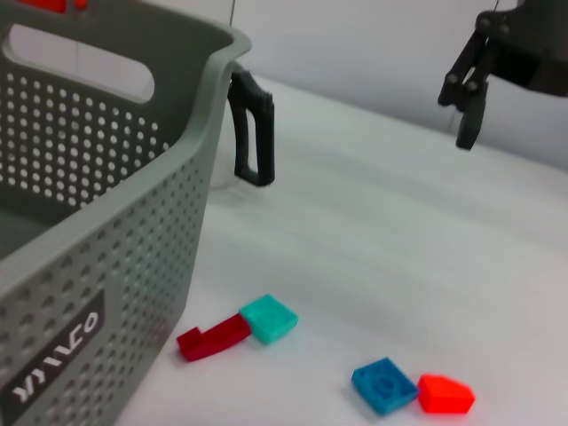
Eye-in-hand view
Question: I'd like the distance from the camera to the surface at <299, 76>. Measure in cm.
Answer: 89.4 cm.

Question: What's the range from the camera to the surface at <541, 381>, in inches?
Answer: 15.9 in.

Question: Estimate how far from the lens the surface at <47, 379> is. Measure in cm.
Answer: 20.0 cm.

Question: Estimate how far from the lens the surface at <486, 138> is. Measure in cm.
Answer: 86.0 cm.

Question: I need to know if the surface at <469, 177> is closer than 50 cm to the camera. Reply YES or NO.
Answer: NO.

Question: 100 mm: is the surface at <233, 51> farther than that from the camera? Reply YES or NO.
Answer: YES.

